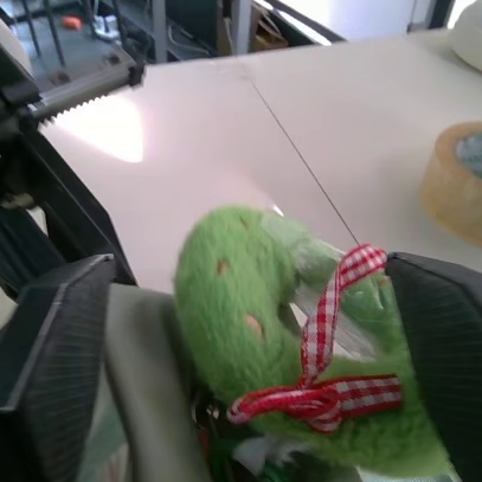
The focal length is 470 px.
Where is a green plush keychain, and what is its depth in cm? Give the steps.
Position in the image: (249, 261)
Endpoints: (254, 209), (337, 463)
Apparent span = √((337 − 254)² + (463 − 209)²) = 267 px
Real span ≈ 6.0 cm
Distance from the camera = focal length × real span / apparent span = 470 × 6.0 / 267 = 10.6 cm
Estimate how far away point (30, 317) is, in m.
0.069
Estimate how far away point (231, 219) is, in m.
0.115
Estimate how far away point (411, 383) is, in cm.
8.5
